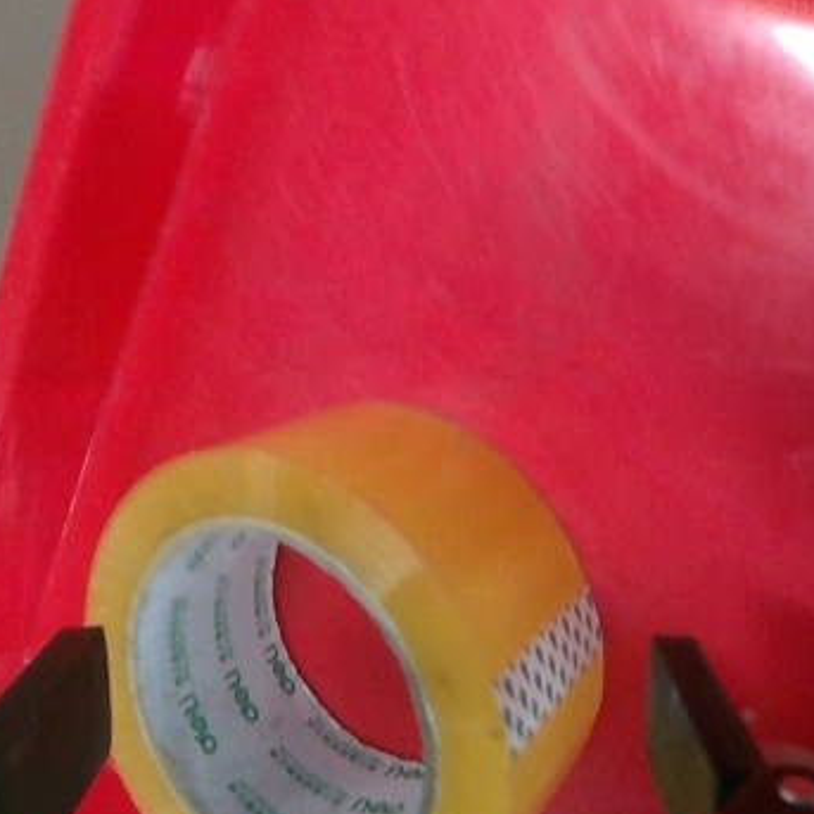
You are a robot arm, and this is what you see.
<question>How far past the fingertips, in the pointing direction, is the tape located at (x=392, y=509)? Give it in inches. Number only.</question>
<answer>0.6</answer>
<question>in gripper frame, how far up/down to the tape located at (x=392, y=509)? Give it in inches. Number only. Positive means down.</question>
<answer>-0.9</answer>
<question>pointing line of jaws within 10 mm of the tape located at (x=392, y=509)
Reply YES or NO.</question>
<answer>NO</answer>
